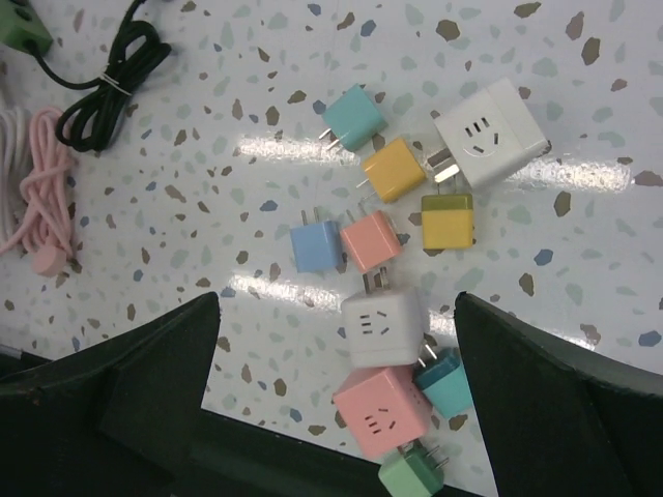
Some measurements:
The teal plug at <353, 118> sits 349mm from the camera.
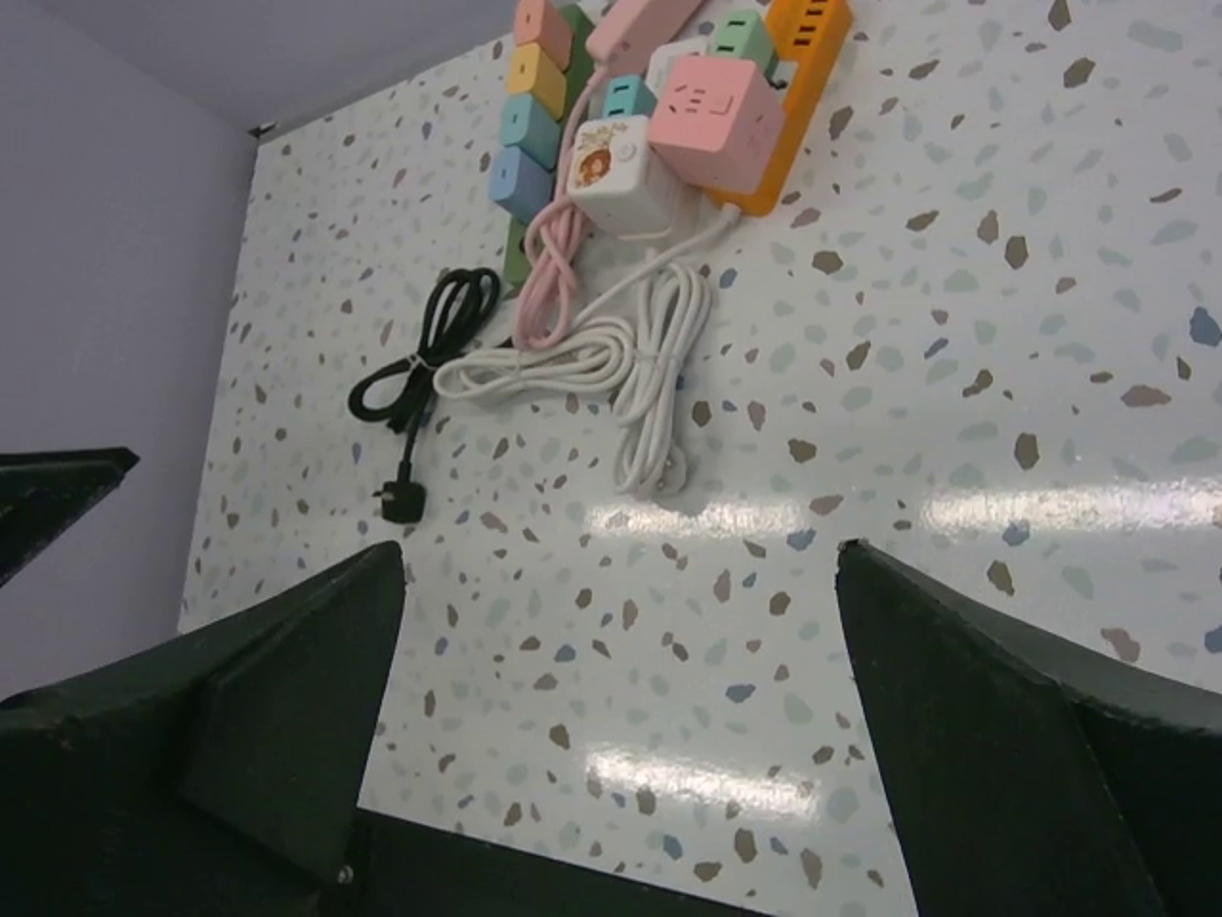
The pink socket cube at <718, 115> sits 450mm from the camera.
